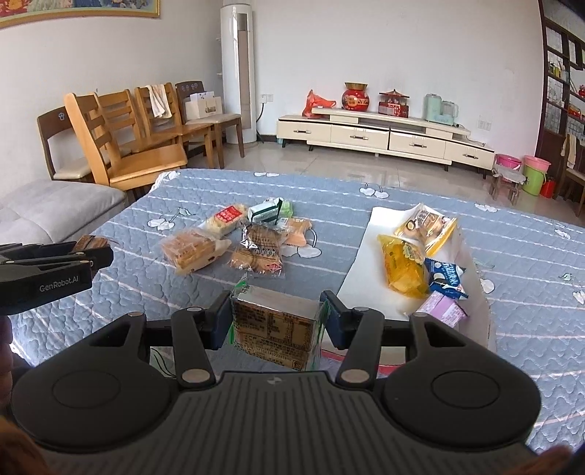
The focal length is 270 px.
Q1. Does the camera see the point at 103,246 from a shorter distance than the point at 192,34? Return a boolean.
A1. true

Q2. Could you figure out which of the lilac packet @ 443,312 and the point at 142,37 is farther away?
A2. the point at 142,37

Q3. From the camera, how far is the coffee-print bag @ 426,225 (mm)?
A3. ~342 mm

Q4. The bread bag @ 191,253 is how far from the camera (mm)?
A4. ~339 mm

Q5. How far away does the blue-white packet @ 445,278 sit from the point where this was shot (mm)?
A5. ~273 mm

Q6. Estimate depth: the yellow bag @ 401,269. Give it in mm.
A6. ~283 mm

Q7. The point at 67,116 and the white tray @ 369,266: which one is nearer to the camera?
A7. the white tray @ 369,266

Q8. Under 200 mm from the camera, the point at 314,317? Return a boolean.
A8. true

